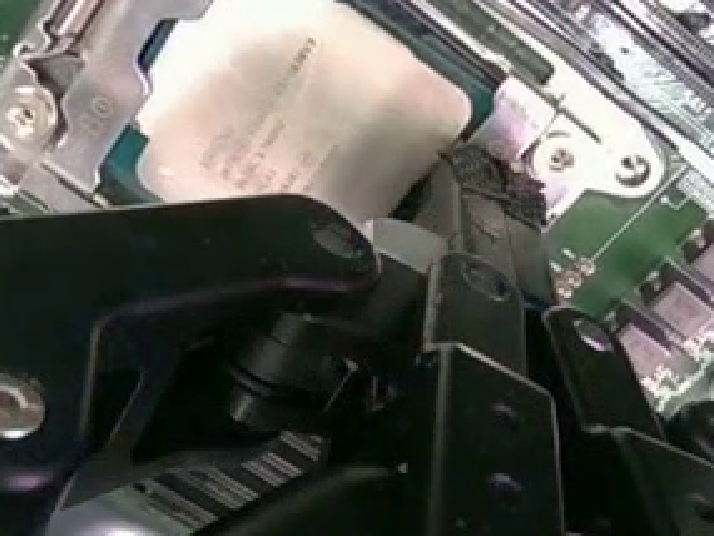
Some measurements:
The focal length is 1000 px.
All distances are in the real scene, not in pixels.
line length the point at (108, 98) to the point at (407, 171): 0.047 m
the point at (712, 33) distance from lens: 0.146 m
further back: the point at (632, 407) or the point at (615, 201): the point at (615, 201)
